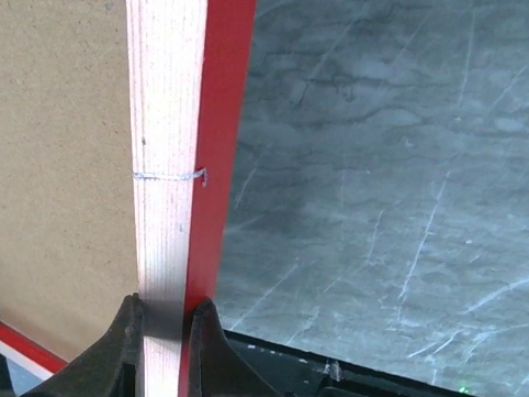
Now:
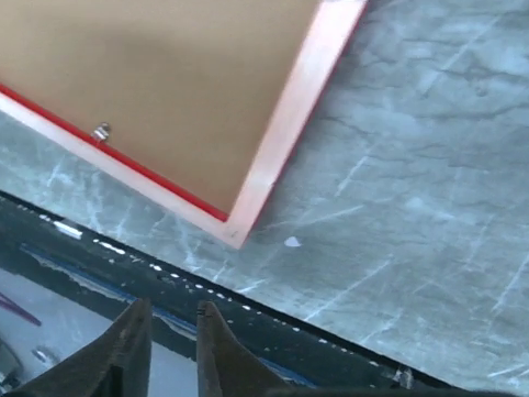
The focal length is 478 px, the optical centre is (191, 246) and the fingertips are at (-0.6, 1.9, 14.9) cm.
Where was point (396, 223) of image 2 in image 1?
[297, 228]
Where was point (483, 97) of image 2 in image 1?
[351, 102]
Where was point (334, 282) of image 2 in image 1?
[250, 290]
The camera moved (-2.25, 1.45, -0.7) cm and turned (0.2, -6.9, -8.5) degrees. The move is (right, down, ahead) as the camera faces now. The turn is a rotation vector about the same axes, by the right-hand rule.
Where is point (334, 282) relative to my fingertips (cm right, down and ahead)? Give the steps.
In image 1: (250, 290)
Lens distortion: small
With the camera's turn undone = (250, 290) rotated by (-0.2, 6.9, 8.5) degrees = (302, 305)
Parallax in x = 302 - 334 = -32 px
Pixels from centre = 302 - 191 = 111 px
Depth = (focal length * move right - pixels from centre * move ahead) / parallax = (478 * (-2.25) - 111 * (-0.7)) / (-32) = (-1075.5 - (-77.7)) / (-32) = -997.8 / (-32) = 31.2 cm
Right of the camera = (x - centre x) * depth / focal length = (334 - 191) * 31.2 / 478 = 9.3 cm
Down from the camera = (y - centre y) * depth / focal length = (282 - 246) * 31.2 / 478 = 2.3 cm
Offset = (right, down, depth) - fingertips = (9.3, 2.3, 31.2) - (-0.6, 1.9, 14.9) = (9.9, 0.4, 16.3) cm
Between the fingers? no
